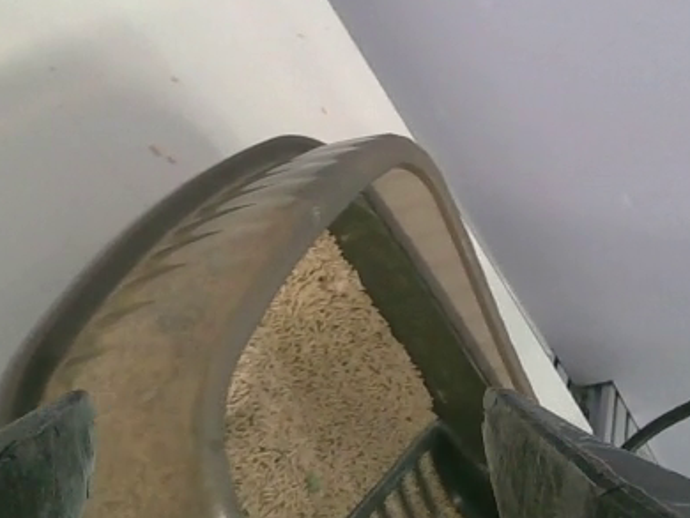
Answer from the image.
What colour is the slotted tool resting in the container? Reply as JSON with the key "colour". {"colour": "black"}
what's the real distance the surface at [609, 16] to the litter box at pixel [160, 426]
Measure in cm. 52.5 centimetres
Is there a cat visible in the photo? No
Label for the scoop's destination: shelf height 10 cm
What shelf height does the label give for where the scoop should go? 10 cm
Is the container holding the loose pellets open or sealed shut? Open
